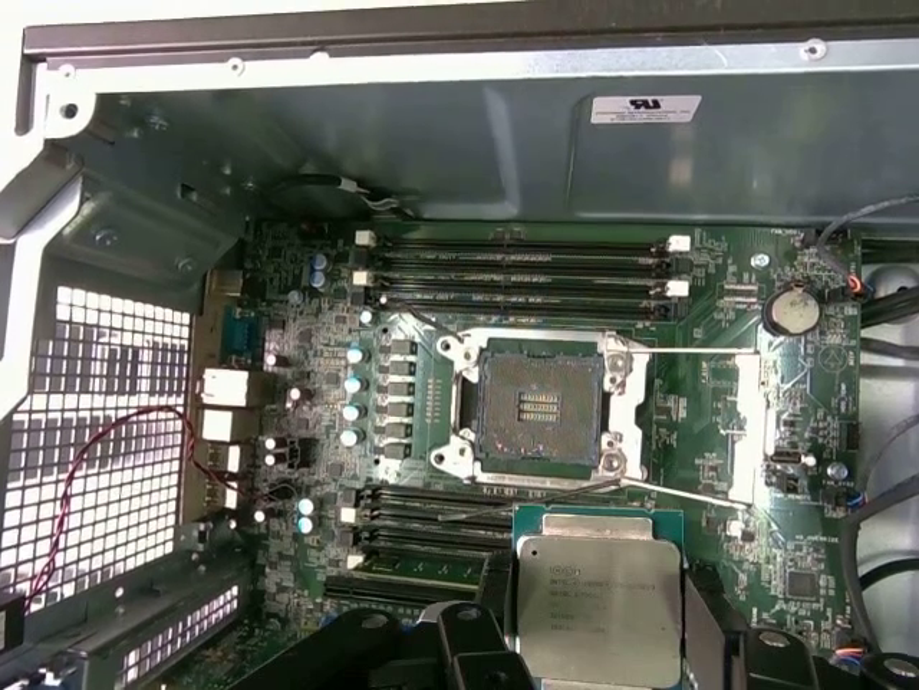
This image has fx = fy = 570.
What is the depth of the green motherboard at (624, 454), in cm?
25.1
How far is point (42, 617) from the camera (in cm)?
18.3
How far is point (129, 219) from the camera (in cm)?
18.8
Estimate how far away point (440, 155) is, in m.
0.199
